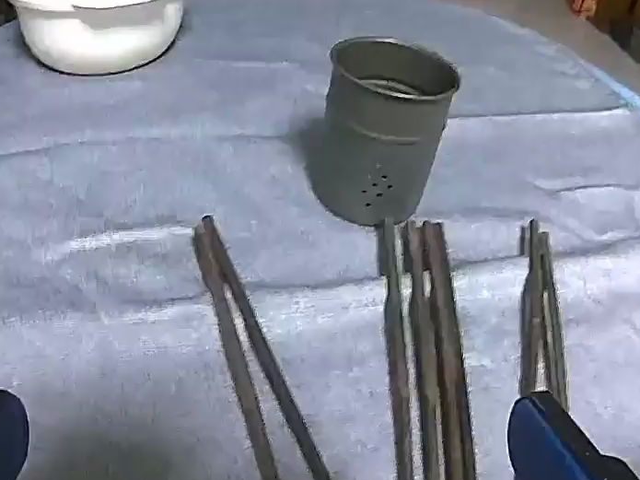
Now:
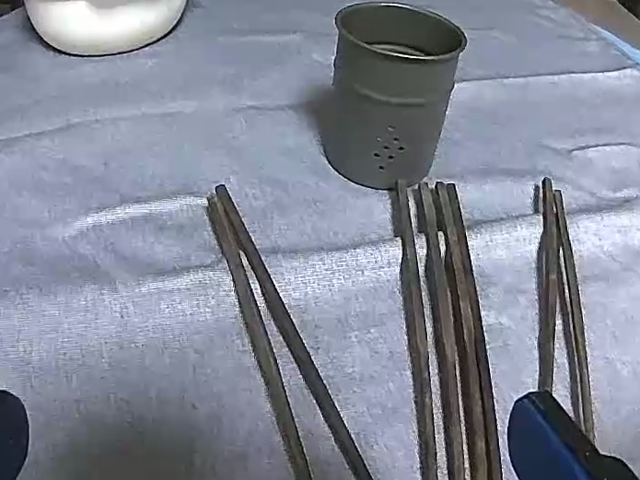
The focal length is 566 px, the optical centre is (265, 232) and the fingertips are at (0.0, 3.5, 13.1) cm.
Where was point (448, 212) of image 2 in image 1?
[433, 251]
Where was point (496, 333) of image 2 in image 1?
[478, 375]
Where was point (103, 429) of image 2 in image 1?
[82, 456]
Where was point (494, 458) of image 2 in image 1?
out of view
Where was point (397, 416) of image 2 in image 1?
[376, 457]
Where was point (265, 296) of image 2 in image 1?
[248, 330]
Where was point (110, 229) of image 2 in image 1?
[94, 255]
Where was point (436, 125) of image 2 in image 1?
[426, 164]
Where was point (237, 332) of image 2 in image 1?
[219, 366]
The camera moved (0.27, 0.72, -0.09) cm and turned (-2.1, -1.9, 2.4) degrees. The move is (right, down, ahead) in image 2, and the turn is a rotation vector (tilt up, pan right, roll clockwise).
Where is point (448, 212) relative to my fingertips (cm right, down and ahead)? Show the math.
In image 1: (433, 251)
Lens distortion: too large to triangulate
Depth by eye ≈ 33.5 cm
Right of the camera ≈ 11.2 cm
Down from the camera ≈ -1.2 cm
From the fingertips = (right, down, depth) − fingertips = (11.2, -1.2, 33.5) − (0.0, 3.5, 13.1) = (11.2, -4.7, 20.4) cm
Between the fingers? no
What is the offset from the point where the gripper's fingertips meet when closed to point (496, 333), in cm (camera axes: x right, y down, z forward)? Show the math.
In image 1: (478, 375)
Lens distortion: too large to triangulate
Depth by eye ≈ 28.7 cm
Right of the camera ≈ 12.6 cm
Down from the camera ≈ 5.5 cm
From the fingertips = (right, down, depth) − fingertips = (12.6, 5.5, 28.7) − (0.0, 3.5, 13.1) = (12.6, 2.0, 15.6) cm
Between the fingers? no
